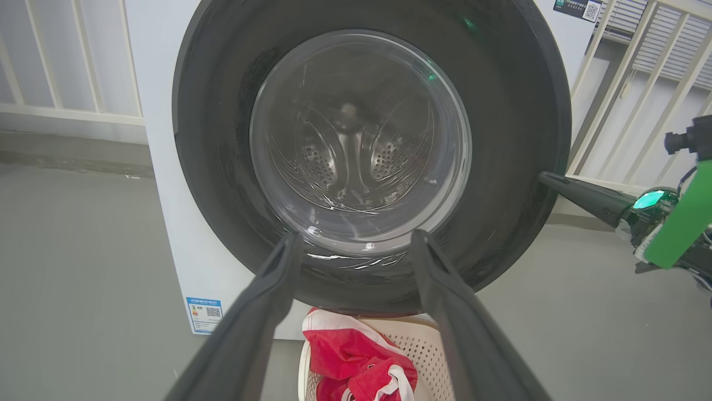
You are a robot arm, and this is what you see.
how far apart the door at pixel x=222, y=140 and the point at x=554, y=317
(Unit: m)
1.040 metres or so.
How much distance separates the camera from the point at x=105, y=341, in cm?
It's about 58.4 centimetres away.
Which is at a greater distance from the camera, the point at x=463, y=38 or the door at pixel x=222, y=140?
The door at pixel x=222, y=140, by depth.
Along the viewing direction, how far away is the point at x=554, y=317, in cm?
85.0 centimetres from the camera.
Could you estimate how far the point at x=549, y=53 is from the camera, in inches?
Maybe 10.3 inches.
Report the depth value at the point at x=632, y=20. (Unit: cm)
Close to 117.1 centimetres.
